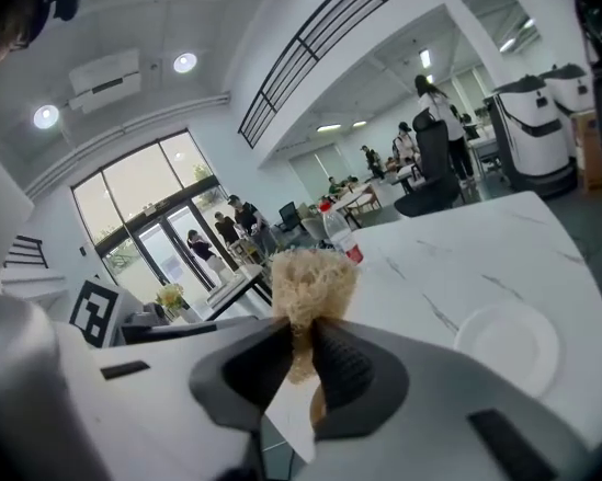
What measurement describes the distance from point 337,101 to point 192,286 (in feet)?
18.311

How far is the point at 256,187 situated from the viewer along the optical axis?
4.381 meters

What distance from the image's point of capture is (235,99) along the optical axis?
3633 mm

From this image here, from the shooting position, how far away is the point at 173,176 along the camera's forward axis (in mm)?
3421

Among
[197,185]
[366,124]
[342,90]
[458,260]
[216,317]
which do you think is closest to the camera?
[458,260]

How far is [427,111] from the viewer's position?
3.234 feet

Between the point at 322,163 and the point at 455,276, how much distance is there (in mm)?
6051

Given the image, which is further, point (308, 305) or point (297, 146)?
point (297, 146)

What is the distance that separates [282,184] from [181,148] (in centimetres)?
305.2

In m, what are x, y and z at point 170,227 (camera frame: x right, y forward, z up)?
(-3.135, 3.394, 0.293)

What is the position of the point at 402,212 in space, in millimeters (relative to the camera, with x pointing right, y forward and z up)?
(919, 1333, 253)

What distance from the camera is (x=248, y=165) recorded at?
4321mm

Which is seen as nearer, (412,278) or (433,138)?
(412,278)

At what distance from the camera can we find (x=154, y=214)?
3167 mm

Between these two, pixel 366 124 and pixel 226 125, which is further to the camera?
pixel 366 124

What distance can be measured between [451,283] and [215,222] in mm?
3670

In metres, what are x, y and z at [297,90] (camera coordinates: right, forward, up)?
(-0.082, 2.509, 2.893)

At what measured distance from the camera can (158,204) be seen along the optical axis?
3221mm

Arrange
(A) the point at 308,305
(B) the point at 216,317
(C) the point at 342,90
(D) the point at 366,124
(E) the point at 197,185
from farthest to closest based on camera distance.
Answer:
(D) the point at 366,124, (E) the point at 197,185, (C) the point at 342,90, (B) the point at 216,317, (A) the point at 308,305

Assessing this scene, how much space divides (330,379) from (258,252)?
3228 mm

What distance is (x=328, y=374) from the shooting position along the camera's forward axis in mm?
85

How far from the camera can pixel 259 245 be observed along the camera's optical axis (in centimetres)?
318.8

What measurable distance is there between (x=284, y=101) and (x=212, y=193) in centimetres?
287.5
